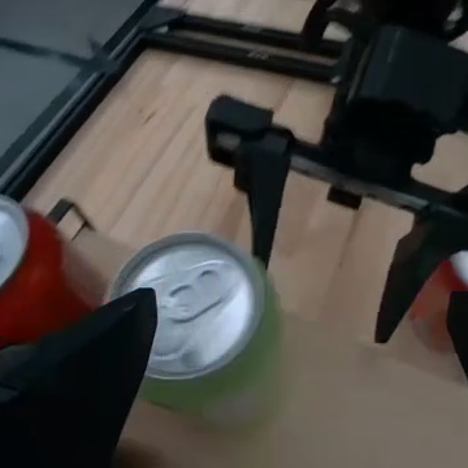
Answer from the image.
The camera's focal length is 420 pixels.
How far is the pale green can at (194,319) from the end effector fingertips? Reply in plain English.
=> It's 1.8 inches.
